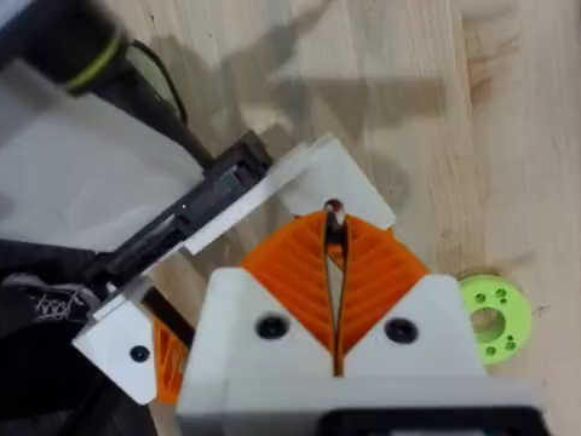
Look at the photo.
**Camera-wise, the point at (252, 227) or the thin dark screw at (333, 218), which is closer? Tell me briefly.**
Going with the thin dark screw at (333, 218).

**Camera-wise, the point at (97, 52) or the point at (385, 304), which is closer? Tell me briefly.**
Going with the point at (97, 52).

**Camera-wise, the point at (108, 184) or the point at (171, 343), which is closer? Tell me briefly.**
Going with the point at (108, 184).

